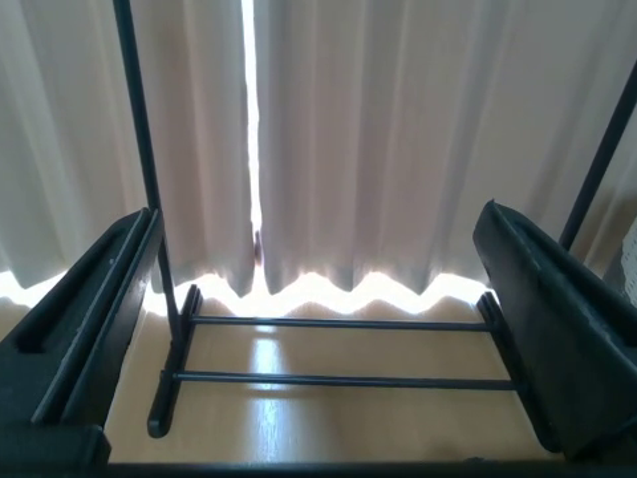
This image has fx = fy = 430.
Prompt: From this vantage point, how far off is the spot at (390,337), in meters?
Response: around 1.034m

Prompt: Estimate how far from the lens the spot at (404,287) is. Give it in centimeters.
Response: around 113.4cm

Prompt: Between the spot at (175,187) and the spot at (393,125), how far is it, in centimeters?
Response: around 49.7cm

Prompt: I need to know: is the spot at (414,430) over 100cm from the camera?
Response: no

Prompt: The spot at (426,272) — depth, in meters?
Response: around 1.100m

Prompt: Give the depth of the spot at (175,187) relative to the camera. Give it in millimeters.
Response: around 976mm

